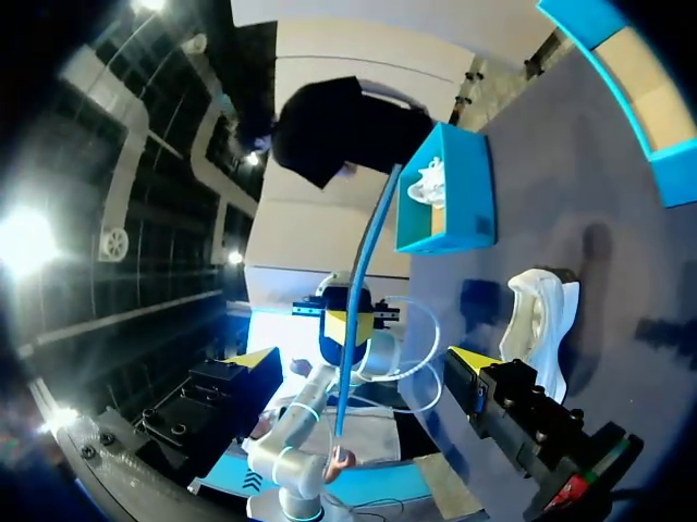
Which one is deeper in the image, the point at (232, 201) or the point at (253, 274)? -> The point at (232, 201) lies farther out.
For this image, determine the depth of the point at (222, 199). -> Roughly 4.55 m from the viewpoint.
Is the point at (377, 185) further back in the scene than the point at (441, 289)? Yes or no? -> Yes
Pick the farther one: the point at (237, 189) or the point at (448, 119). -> The point at (237, 189) is further away.
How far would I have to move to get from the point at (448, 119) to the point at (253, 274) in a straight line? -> About 2.47 m, straight-line.
